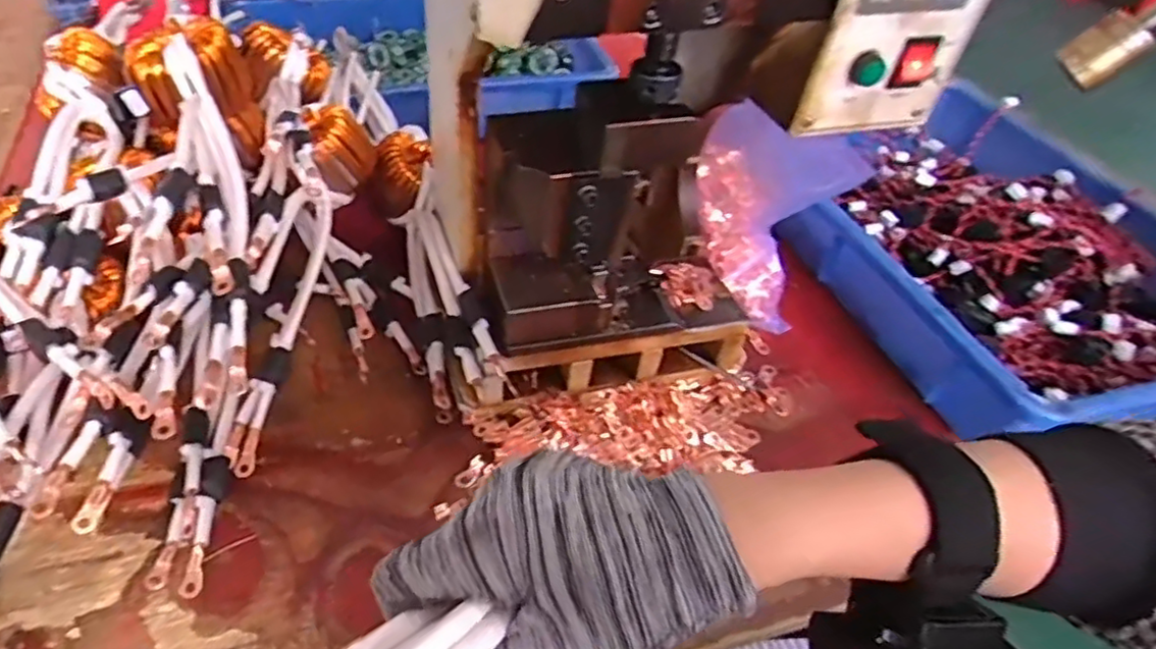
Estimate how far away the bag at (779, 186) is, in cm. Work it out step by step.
Endpoints: (843, 135), (745, 312)
Physical size ≈ 17.4 cm
Size in pixels = √((843 - 745)² + (312 - 135)²) = 202 px
Focal length ≈ 670 px
Depth = focal length · physical size / size in pixels = 670 · 17.4 / 202 = 57.7 cm
